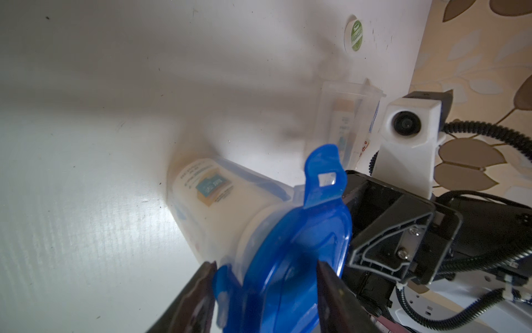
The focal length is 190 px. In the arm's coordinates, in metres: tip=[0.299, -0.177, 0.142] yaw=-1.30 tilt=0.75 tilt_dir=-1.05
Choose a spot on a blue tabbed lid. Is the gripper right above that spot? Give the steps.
Blue tabbed lid: pixel (274, 304)
Going straight down, the gripper lands at: (264, 270)
Error right in the picture: about -0.007 m, after correcting for the viewing angle (in raw pixels, the point is right of the landing spot)
Error up in the picture: about -0.003 m
Picture right, in the arm's axes = (cos(yaw), sin(yaw)) = (cos(-1.30), sin(-1.30)) = (0.267, -0.964)
Picture up, in the arm's axes = (-sin(yaw), cos(yaw)) = (0.964, 0.267)
Move = error right * picture right + error up * picture up = -0.007 * (0.267, -0.964) + (-0.003) * (0.964, 0.267) = (-0.005, 0.006) m
New position = tip + move = (0.299, -0.177) + (-0.005, 0.006) = (0.294, -0.171) m
Length of the move = sqrt((-0.005)^2 + 0.006^2) = 0.008 m
Lined up (within 0.02 m)? 0.008 < 0.02, so yes
